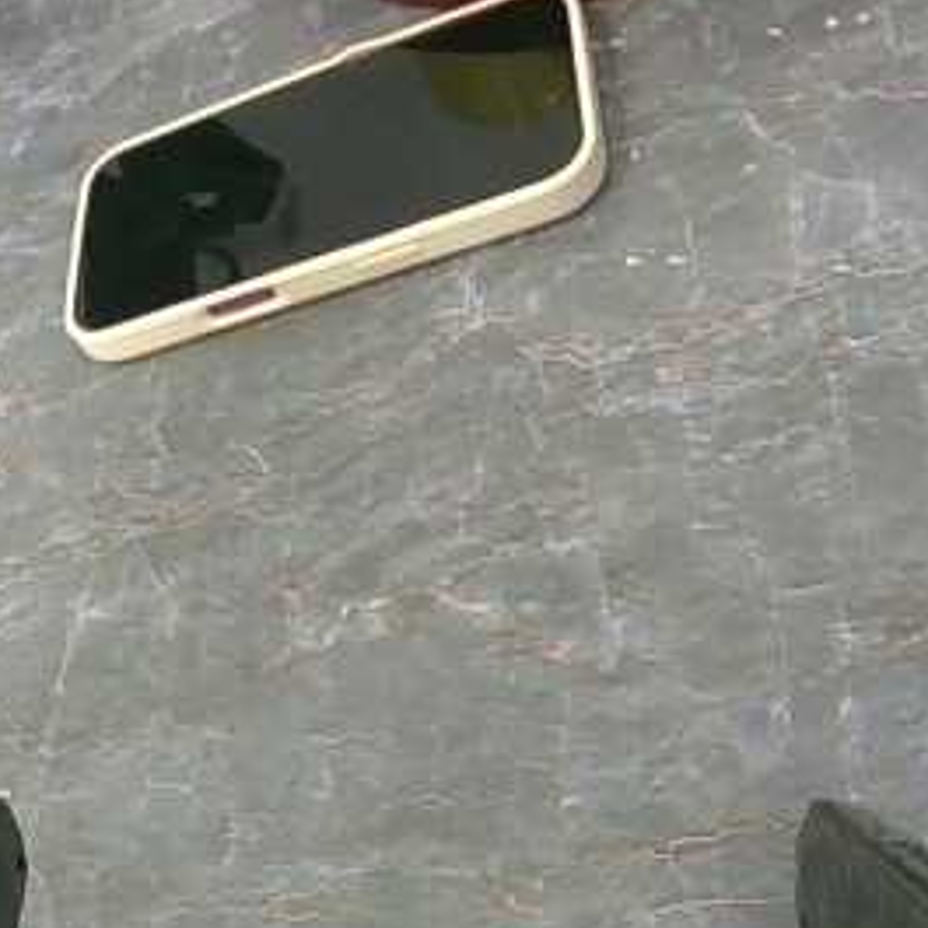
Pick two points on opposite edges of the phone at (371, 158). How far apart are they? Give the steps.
True size ≈ 15.1 cm
Endpoints: (71, 259), (592, 85)
Size in the image = √((592 − 71)² + (259 − 85)²) = 549 px
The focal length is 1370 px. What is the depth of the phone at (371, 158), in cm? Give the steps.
Depth = focal length × true size ÷ size in the image = 1370 × 15.1 ÷ 549 = 37.7 cm
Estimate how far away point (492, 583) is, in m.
0.297
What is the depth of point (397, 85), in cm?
36.0
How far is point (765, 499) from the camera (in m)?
0.279
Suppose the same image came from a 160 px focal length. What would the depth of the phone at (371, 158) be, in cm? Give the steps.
Depth = focal length × true size ÷ size in the image = 160 × 15.1 ÷ 549 = 4.4 cm
